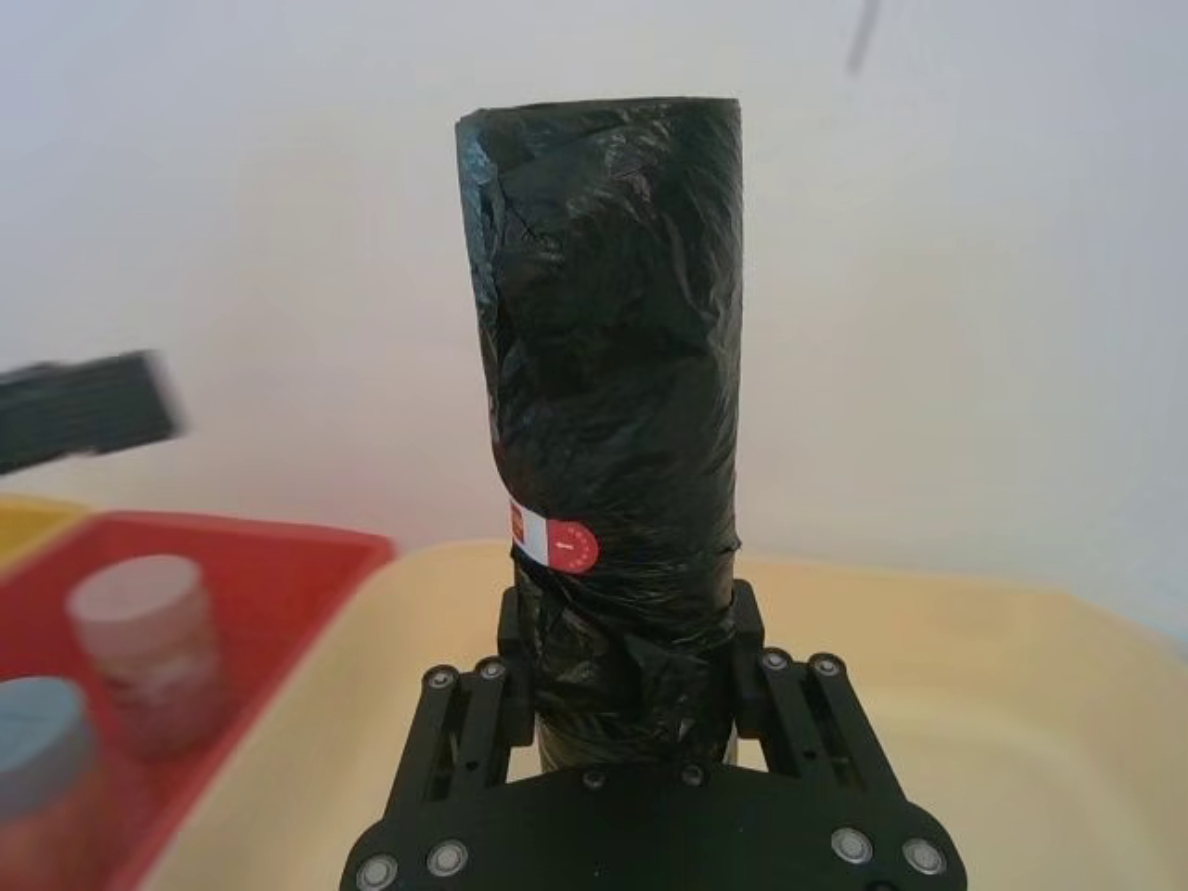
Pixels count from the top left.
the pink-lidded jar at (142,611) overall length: 9.2 cm
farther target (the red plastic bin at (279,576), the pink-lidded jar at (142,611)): The red plastic bin
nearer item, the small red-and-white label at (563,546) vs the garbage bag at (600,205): The garbage bag
